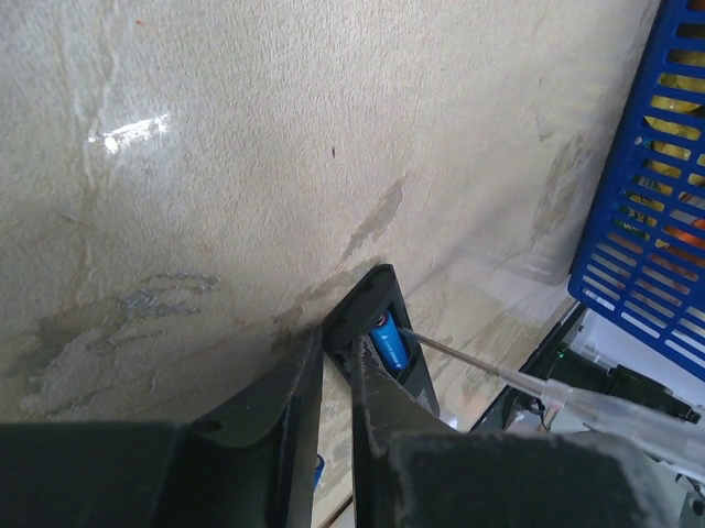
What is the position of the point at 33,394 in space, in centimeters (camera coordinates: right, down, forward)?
(-6.6, 2.6, 8.7)

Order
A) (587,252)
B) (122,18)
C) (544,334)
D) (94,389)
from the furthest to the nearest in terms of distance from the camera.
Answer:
(544,334), (587,252), (94,389), (122,18)

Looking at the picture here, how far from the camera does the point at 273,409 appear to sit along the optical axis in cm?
8.0

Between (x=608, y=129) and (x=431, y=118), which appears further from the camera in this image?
(x=608, y=129)

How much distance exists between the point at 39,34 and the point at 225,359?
8.6 cm

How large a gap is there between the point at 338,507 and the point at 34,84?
9.94 inches

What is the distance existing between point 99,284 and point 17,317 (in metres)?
0.014

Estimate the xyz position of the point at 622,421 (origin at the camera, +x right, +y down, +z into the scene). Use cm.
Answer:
(7.9, 4.7, 12.8)

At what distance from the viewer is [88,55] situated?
0.224 ft

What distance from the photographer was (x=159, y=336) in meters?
0.103

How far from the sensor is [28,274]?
0.250 feet

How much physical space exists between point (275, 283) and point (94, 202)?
5.5 cm

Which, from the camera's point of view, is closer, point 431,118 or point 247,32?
point 247,32

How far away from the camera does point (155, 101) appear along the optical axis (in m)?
0.079

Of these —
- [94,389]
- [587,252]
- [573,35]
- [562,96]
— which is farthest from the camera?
[587,252]

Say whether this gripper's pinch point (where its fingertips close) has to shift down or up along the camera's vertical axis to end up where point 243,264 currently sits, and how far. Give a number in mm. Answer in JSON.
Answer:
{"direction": "up", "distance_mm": 25}

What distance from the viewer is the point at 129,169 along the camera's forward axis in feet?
0.266

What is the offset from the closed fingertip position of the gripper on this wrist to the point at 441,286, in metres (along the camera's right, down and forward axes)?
(0.049, -0.015, 0.066)

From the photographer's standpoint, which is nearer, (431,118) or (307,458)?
(307,458)

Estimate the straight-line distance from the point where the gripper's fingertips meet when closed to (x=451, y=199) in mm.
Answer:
78

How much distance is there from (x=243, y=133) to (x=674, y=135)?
0.309m

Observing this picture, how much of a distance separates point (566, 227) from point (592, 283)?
100 millimetres

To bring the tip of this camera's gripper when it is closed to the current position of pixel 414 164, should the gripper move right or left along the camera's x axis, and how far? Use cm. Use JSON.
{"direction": "right", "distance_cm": 2.7}

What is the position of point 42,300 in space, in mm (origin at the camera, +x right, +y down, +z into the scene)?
(-60, 6, 80)

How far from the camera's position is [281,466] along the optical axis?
0.214 feet

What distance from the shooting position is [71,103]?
70 millimetres

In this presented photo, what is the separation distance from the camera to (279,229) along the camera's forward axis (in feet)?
0.382
